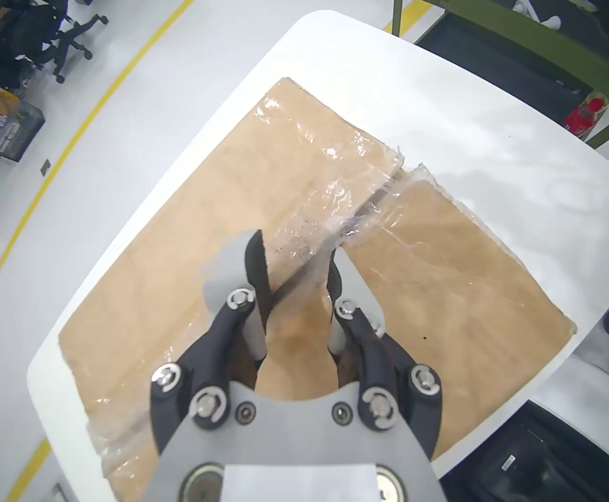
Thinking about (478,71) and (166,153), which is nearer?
(478,71)

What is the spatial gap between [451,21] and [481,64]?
0.771 ft

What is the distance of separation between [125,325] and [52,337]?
1.584 feet

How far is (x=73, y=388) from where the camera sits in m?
0.40

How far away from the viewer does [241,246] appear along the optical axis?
0.11 m

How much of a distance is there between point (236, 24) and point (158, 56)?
1.869ft

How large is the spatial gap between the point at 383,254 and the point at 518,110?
330 mm

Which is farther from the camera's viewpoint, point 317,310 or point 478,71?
point 478,71

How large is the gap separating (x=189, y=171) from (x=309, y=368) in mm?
392

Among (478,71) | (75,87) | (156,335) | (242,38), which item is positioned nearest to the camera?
(156,335)

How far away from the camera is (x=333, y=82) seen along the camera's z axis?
34.3 cm

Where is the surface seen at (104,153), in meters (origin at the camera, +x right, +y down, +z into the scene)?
(-1.240, -0.643, 1.390)

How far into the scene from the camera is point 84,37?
169.8 cm

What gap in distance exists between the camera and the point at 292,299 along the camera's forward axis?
0.448 feet

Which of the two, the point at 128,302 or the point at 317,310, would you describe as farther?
the point at 128,302

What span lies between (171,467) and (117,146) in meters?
1.87

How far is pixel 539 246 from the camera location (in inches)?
9.60

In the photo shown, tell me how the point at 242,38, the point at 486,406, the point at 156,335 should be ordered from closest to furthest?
the point at 486,406
the point at 156,335
the point at 242,38

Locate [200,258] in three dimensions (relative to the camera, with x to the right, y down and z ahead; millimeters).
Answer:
(-68, 3, 158)

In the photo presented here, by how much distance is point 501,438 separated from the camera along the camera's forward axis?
47.9cm

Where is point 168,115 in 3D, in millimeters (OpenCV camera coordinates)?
(-757, -810, 1285)

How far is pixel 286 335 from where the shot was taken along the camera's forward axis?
0.448ft

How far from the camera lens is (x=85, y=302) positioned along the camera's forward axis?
19.3cm
